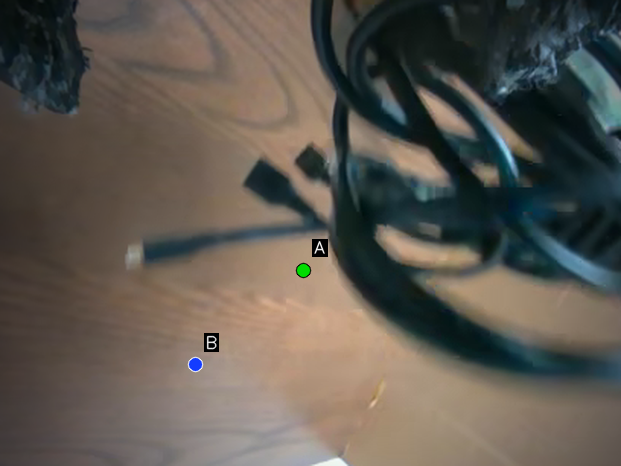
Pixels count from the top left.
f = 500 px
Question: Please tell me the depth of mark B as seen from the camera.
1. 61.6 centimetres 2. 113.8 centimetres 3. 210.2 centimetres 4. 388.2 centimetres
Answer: 1.

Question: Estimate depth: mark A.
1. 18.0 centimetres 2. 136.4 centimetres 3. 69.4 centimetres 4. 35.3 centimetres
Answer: 3.

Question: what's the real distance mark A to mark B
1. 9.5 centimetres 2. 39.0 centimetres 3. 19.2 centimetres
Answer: 3.

